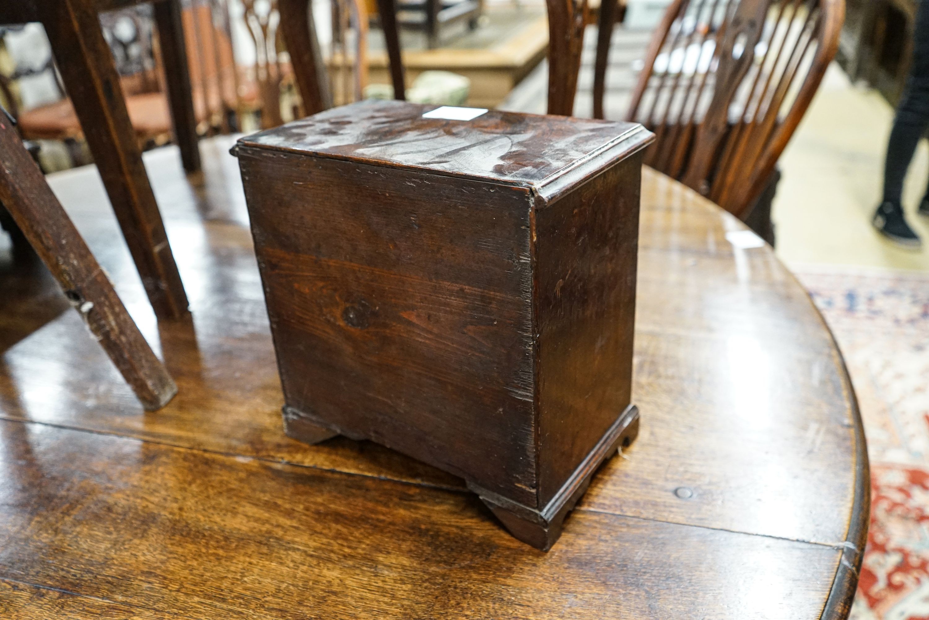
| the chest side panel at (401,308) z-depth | 78.9 cm |
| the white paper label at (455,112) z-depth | 85.6 cm |
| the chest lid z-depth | 77.4 cm |
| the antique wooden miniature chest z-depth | 75.1 cm |
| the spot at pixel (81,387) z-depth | 106.8 cm |
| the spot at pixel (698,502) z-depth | 84.3 cm |
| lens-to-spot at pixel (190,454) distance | 94.1 cm |
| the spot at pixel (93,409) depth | 102.7 cm |
